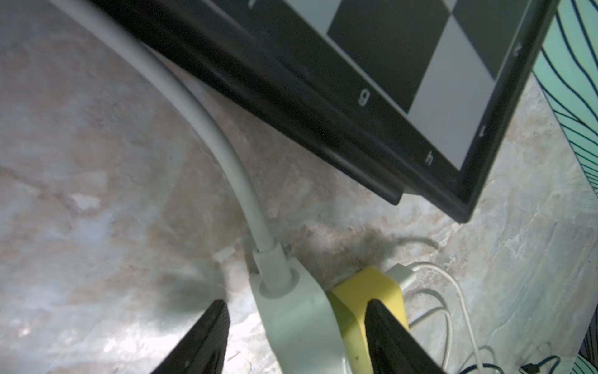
- Is the distance from the camera to the surface at <380, 200> greater than the distance to the surface at <98, 195>?
A) Yes
B) No
- A
- Compute the depth of the surface at <496, 49> in camera coordinates.
A) 20 mm
B) 44 mm
C) 94 mm
D) 202 mm
- C
- Please compare the surface at <380, 56> and the surface at <208, 198> and say which is nearer to the camera.
A) the surface at <208, 198>
B) the surface at <380, 56>
- B
